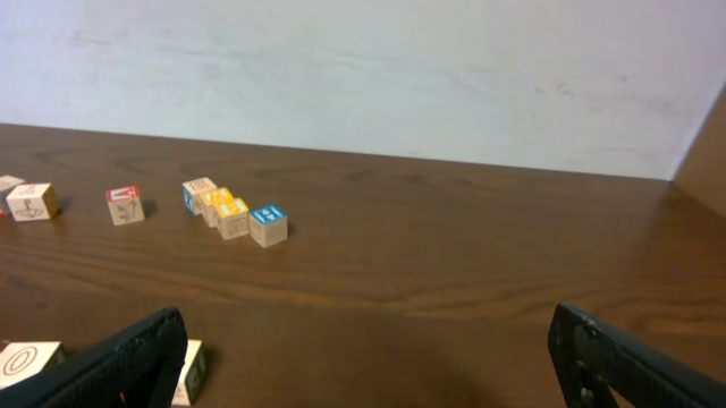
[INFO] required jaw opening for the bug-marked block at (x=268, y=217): 0.040 metres
